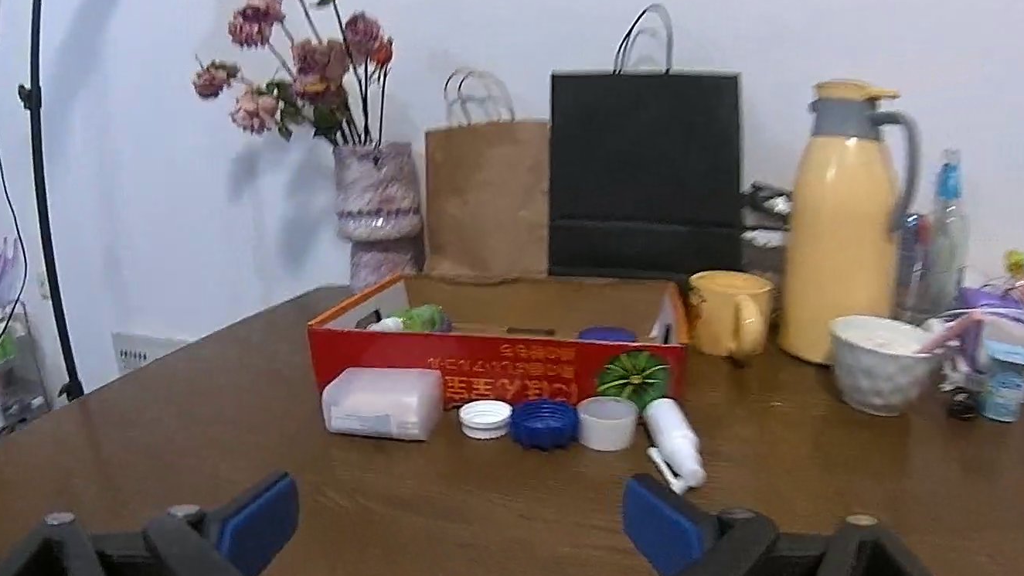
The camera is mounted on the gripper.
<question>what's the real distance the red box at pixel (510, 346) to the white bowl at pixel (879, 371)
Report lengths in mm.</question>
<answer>324 mm</answer>
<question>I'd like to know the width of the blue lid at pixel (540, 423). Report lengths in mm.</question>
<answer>50 mm</answer>
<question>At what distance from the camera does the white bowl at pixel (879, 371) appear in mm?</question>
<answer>398 mm</answer>
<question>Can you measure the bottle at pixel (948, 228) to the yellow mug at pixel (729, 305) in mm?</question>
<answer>417 mm</answer>
